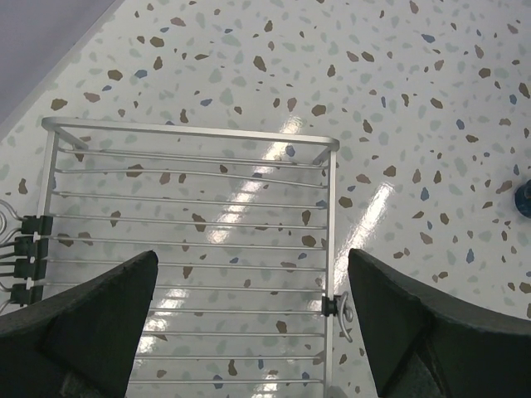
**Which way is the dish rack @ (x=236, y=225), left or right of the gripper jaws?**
left

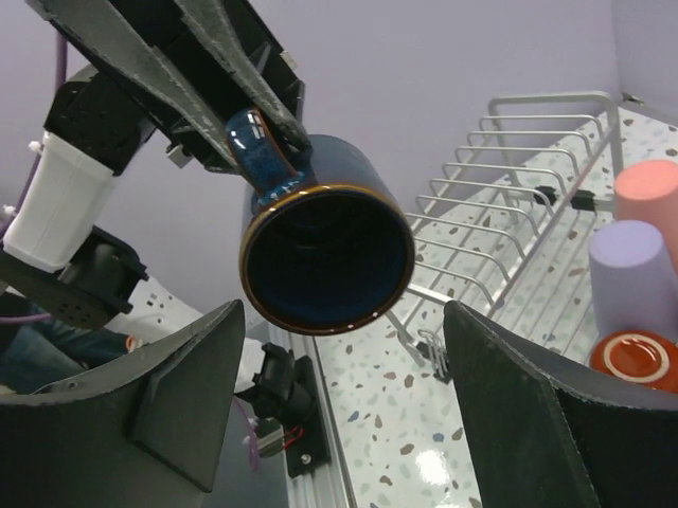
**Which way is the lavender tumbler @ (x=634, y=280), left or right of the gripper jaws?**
right

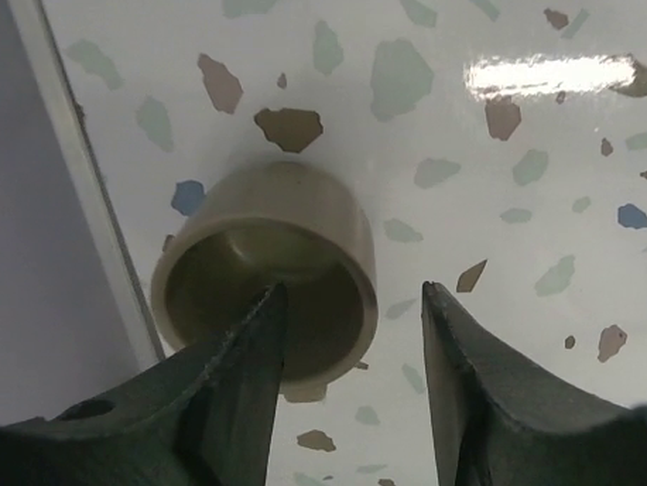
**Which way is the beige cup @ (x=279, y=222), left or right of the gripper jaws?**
left

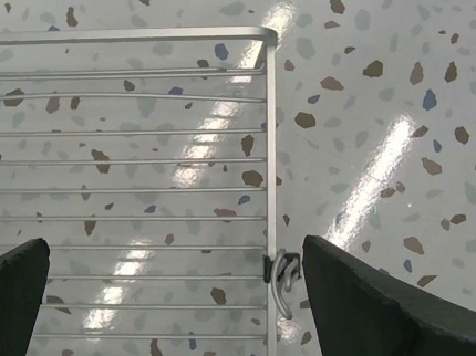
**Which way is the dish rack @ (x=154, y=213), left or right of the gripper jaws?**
left

